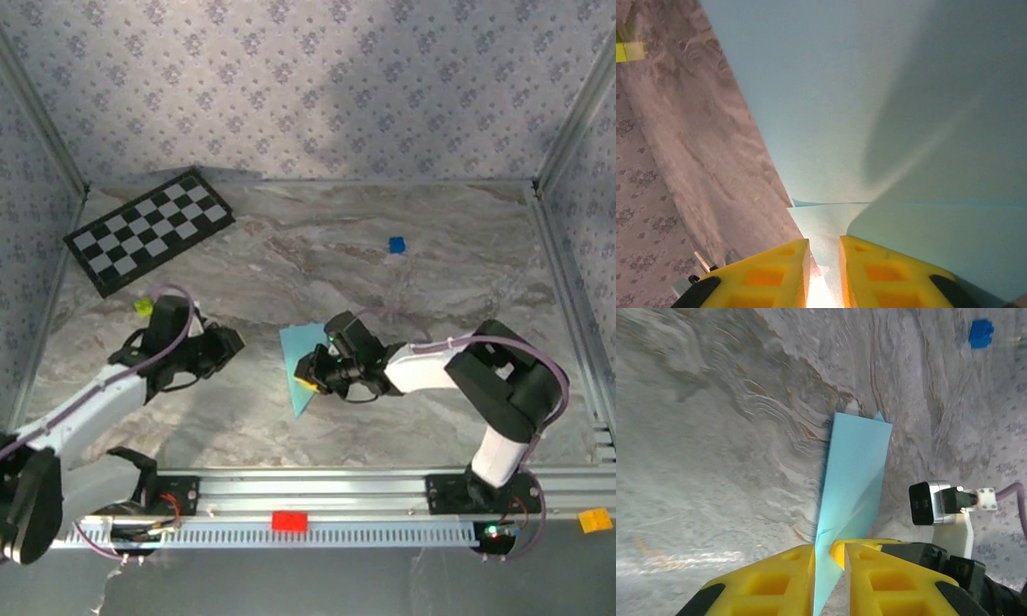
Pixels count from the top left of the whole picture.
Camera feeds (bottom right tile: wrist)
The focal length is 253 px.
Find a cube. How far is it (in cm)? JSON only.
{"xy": [980, 334], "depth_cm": 37.8}
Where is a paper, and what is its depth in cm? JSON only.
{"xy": [857, 462], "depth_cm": 23.3}
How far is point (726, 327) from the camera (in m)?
0.13
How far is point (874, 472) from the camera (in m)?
0.26
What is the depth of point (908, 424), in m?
0.29
